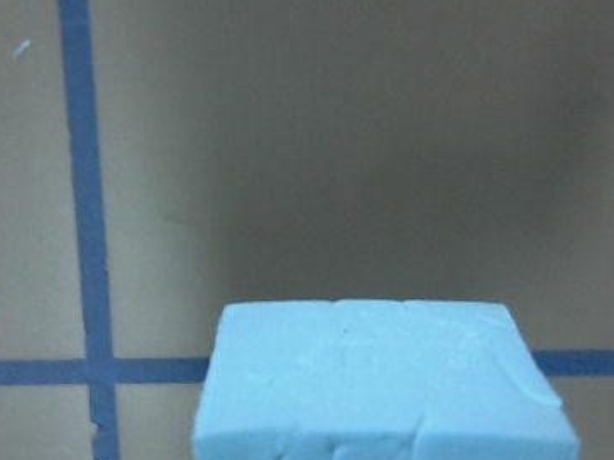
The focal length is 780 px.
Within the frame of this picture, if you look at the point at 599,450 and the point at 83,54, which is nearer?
the point at 83,54

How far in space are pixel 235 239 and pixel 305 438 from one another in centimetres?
15.1

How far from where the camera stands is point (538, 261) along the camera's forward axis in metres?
0.27

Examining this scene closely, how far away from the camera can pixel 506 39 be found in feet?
0.82

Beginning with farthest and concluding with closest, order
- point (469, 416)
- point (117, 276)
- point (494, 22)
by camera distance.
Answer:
point (117, 276) > point (494, 22) > point (469, 416)

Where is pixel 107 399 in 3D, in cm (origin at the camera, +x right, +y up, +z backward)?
(-7.2, -6.1, -28.2)

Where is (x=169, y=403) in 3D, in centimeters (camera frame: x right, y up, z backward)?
(-4.9, -6.2, -28.1)

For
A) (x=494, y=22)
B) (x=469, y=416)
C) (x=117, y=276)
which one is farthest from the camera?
(x=117, y=276)

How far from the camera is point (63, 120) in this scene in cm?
26.0

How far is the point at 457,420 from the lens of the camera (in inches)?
4.83

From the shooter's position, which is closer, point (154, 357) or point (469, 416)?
point (469, 416)

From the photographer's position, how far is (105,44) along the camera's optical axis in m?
0.25

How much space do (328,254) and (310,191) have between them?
2.2 cm

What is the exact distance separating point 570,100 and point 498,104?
0.02m

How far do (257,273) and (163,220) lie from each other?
0.121 feet

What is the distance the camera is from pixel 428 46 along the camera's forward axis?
25.0 centimetres

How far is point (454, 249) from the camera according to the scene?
26.5 cm

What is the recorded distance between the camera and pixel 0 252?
271mm

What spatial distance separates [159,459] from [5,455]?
57 millimetres

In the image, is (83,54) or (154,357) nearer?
(83,54)

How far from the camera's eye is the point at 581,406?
27.6 centimetres

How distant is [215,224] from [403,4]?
9.4 cm

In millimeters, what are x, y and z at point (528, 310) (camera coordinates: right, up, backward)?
(76, -28, -269)
